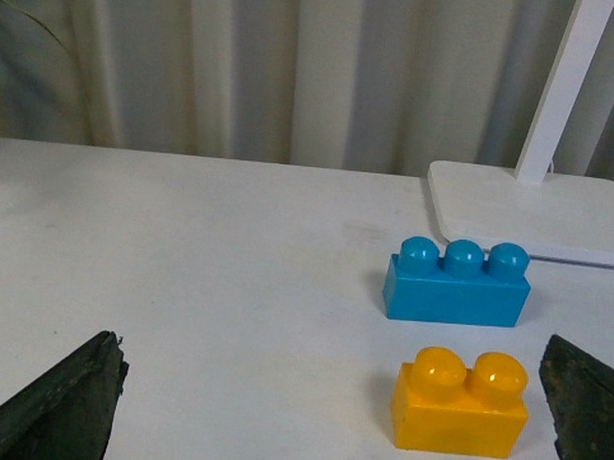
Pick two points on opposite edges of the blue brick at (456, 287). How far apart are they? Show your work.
Actual span: about 6.3 cm
Edges: (454, 322), (460, 240)
Span in the image = sqrt((460 - 454)^2 + (322 - 240)^2) = 82 px
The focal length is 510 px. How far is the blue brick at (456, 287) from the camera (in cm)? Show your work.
Distance = focal length * actual span / span in the image = 510 * 6.3 / 82 = 39.2 cm
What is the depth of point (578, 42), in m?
0.471
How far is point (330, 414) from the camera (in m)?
0.306
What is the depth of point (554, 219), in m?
0.489
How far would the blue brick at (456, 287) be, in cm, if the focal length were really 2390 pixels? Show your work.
Distance = focal length * actual span / span in the image = 2390 * 6.3 / 82 = 183.6 cm
